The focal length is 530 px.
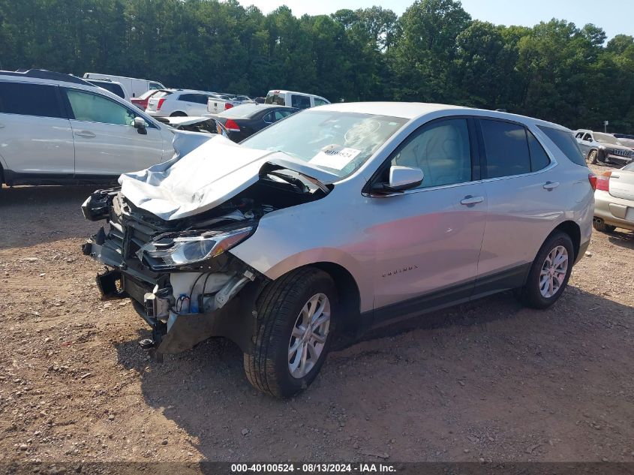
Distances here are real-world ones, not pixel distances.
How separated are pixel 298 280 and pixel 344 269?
369 mm

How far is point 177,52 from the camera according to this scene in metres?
42.9

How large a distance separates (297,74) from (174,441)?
161 feet

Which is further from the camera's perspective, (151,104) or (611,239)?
(151,104)

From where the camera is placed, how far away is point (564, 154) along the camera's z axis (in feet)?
17.6

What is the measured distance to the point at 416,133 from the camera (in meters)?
3.92

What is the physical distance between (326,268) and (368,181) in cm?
66

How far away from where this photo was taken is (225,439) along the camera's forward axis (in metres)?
2.99

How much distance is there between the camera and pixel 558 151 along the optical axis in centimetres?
531

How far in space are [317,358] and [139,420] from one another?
3.80ft

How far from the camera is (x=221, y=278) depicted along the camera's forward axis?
3104 millimetres

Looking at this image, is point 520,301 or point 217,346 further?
point 520,301

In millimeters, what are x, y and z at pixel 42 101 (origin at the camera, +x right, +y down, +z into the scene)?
(-4107, -2031, 7859)

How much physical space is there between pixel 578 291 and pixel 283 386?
14.2 ft

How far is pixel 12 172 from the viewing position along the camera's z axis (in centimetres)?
759

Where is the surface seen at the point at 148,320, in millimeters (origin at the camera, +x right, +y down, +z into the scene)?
(-1060, 523, 3301)

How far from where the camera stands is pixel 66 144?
313 inches

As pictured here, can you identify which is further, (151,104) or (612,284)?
(151,104)

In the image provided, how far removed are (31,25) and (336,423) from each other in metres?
43.8

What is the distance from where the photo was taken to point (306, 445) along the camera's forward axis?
9.84 ft

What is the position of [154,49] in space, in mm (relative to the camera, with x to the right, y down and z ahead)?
(-13021, -15131, 42219)

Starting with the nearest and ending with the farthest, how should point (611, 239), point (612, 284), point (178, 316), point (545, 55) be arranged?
1. point (178, 316)
2. point (612, 284)
3. point (611, 239)
4. point (545, 55)

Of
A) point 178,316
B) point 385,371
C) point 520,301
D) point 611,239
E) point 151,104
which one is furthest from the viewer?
point 151,104
